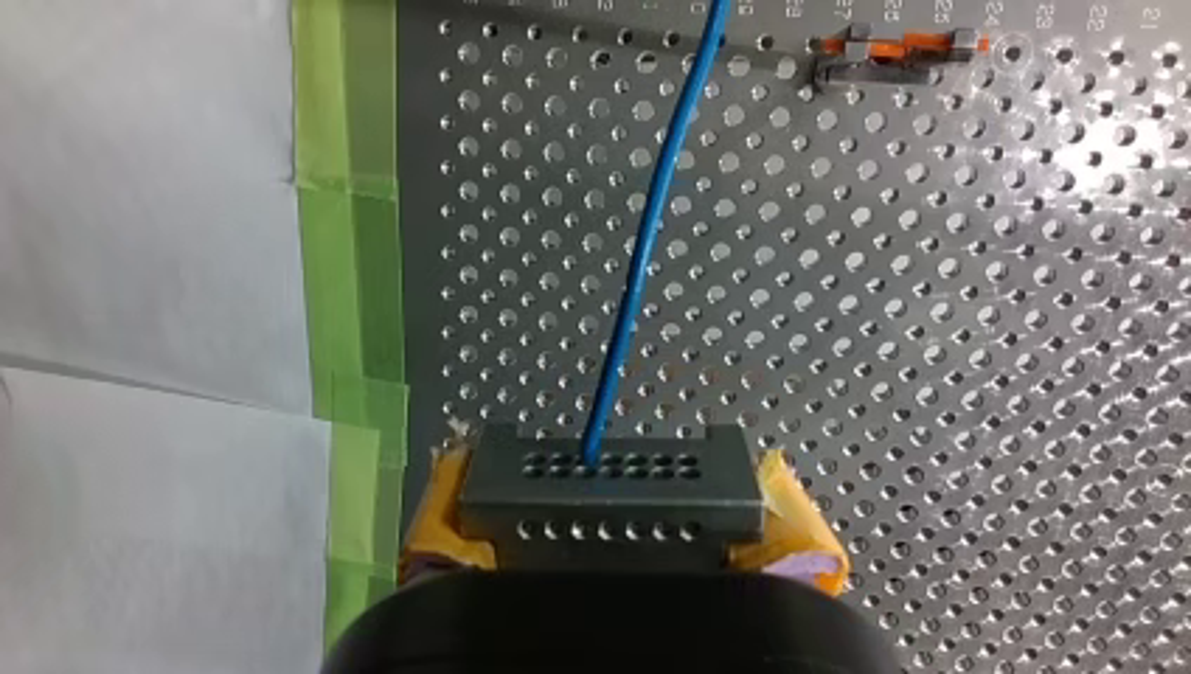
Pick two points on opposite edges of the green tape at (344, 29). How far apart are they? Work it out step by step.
Actual size ≈ 4.9 cm
Opposite edges: (309, 321), (401, 319)
Size in pixels = √((401 - 309)² + (321 - 319)²) = 92 px
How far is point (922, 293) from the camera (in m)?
0.383
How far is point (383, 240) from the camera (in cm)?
41.1
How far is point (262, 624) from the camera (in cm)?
49.5
